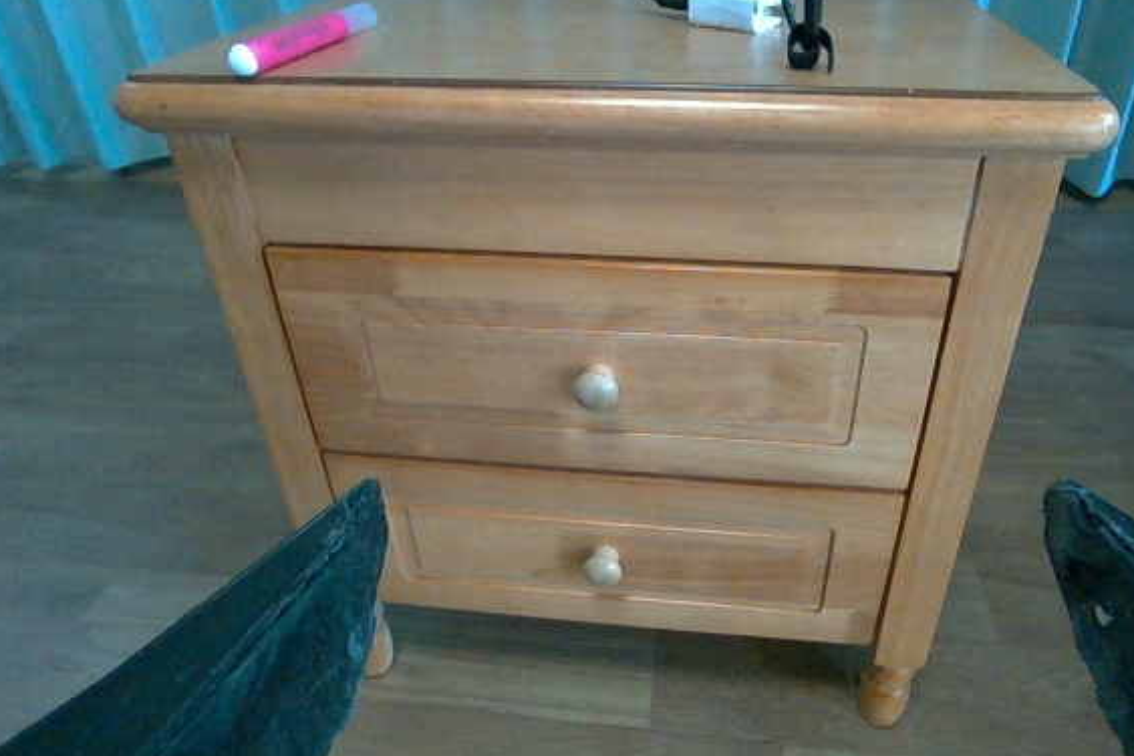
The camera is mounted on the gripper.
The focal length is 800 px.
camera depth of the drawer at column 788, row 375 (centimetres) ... 44.5
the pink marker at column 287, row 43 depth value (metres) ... 0.416
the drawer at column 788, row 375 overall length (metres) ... 0.370
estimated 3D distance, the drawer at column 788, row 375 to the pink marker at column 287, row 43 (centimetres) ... 32.1
